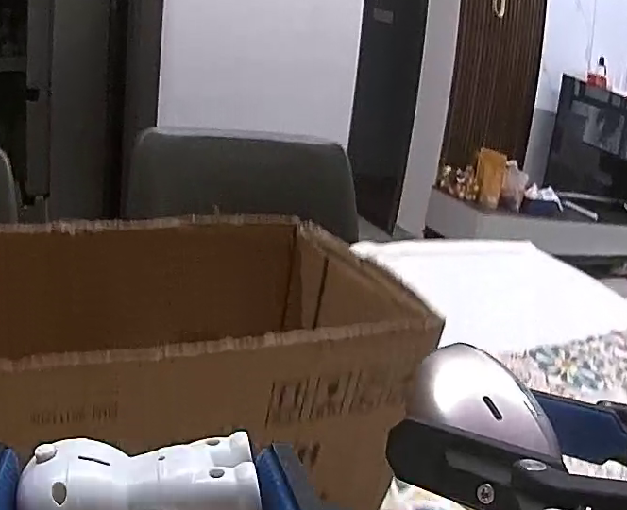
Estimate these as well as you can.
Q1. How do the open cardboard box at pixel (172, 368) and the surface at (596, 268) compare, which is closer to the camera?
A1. open cardboard box at pixel (172, 368)

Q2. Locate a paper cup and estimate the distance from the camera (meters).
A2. No paper cup in view.

